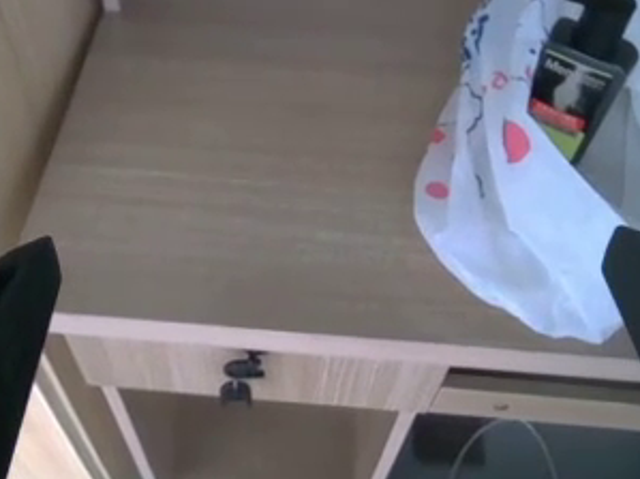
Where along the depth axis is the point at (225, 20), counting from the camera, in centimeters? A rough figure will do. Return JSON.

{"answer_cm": 66}

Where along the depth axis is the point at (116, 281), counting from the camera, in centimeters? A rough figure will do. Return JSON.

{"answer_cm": 48}

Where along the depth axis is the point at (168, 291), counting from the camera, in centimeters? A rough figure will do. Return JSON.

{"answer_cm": 47}

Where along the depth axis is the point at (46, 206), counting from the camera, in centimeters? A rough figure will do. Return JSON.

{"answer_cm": 51}

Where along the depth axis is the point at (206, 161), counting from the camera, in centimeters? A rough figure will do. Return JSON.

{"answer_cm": 55}

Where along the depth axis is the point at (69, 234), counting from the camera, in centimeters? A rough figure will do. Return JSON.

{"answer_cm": 50}

